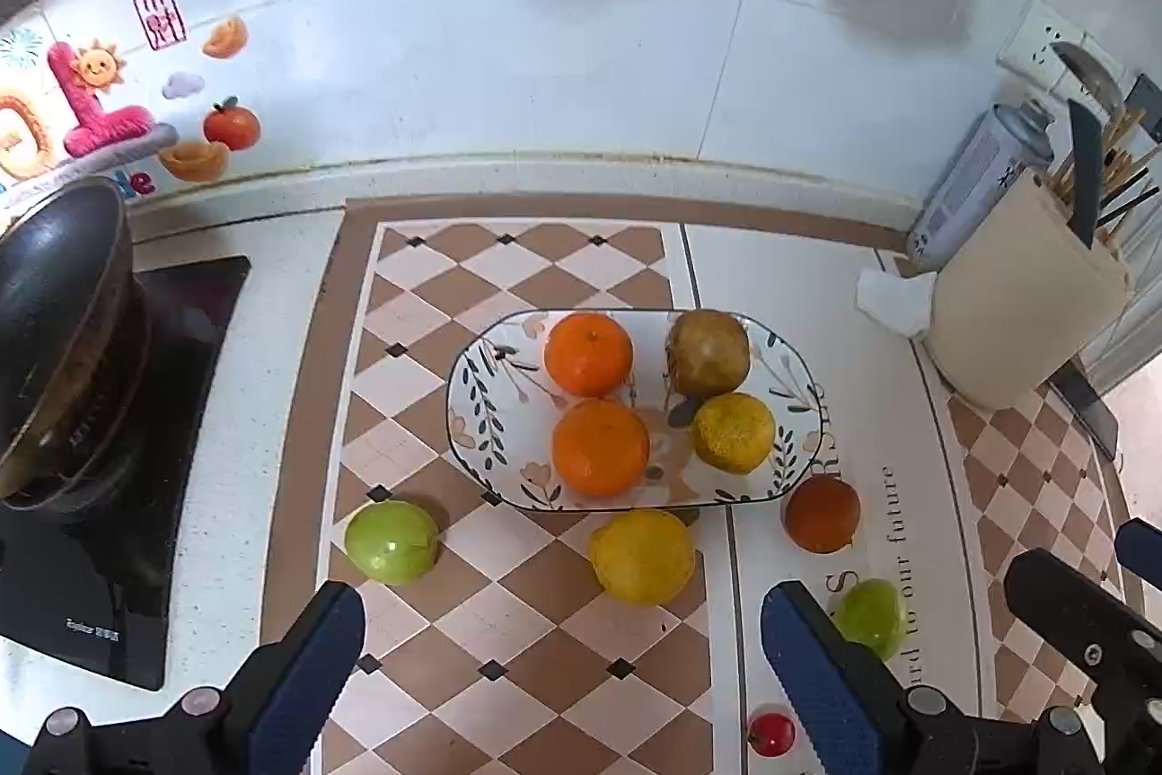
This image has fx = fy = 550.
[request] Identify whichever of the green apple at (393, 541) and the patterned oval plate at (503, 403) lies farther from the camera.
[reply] The patterned oval plate.
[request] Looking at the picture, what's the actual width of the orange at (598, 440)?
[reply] 2.4 inches.
